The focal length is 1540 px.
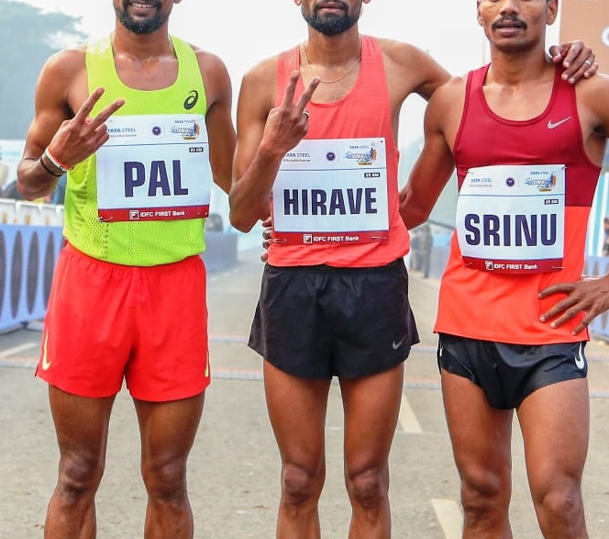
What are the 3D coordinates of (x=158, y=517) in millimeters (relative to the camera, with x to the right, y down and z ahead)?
(-445, 754, 4719)

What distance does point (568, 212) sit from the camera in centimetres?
445

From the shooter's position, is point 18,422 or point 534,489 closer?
point 534,489

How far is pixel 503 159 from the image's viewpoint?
4.47 metres

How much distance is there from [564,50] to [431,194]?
629mm

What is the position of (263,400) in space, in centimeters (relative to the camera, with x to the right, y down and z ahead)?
(-34, 110, 1301)

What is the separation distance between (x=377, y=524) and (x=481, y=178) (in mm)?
1069

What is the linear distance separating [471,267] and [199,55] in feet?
3.53

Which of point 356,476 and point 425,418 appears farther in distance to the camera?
point 425,418

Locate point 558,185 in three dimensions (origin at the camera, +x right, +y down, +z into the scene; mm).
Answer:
(732, -241, 4433)

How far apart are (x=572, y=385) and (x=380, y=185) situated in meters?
0.81

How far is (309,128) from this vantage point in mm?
4605

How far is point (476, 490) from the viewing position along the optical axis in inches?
176

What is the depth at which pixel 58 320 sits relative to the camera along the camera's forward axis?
4.65 metres

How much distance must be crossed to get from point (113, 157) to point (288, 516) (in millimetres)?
1193

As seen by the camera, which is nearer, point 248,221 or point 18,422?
point 248,221

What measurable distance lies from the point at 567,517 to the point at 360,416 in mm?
695

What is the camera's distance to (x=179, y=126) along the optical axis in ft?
15.3

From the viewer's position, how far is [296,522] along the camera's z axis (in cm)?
460

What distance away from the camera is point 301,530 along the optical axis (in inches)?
181

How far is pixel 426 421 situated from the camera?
11785 mm
